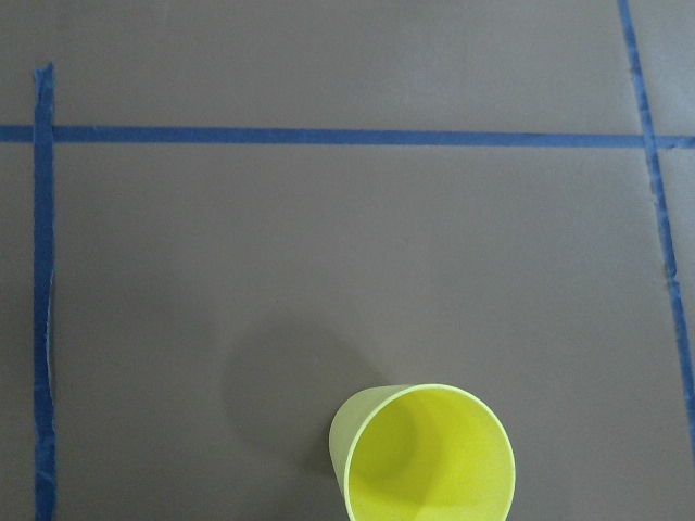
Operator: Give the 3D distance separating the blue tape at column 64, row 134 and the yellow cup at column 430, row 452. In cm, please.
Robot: 26 centimeters
